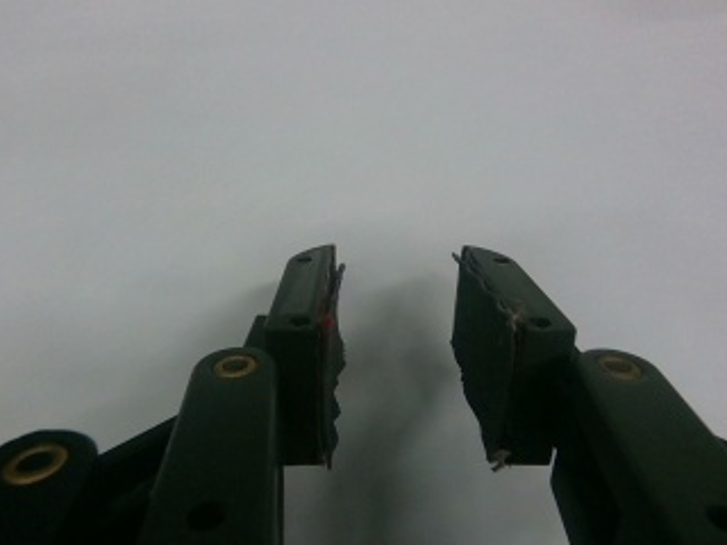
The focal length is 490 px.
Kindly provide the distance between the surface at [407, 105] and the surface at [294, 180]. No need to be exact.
51 millimetres
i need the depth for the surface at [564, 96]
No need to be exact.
185 millimetres
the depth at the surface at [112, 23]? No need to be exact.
191 millimetres
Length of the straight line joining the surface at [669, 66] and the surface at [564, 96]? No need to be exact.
46 millimetres
